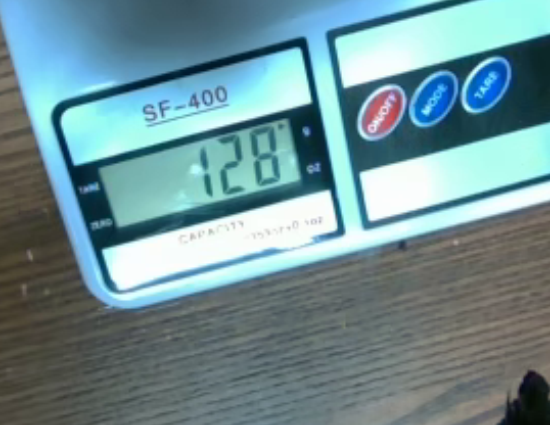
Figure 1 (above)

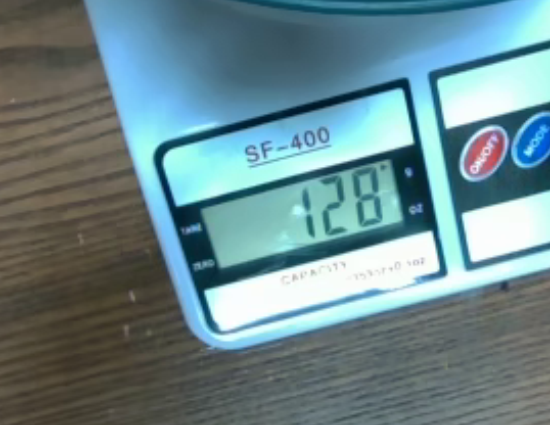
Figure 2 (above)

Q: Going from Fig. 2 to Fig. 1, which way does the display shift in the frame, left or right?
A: left
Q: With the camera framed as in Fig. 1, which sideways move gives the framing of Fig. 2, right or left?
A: left
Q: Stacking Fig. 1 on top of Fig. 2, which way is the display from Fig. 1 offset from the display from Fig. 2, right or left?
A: left
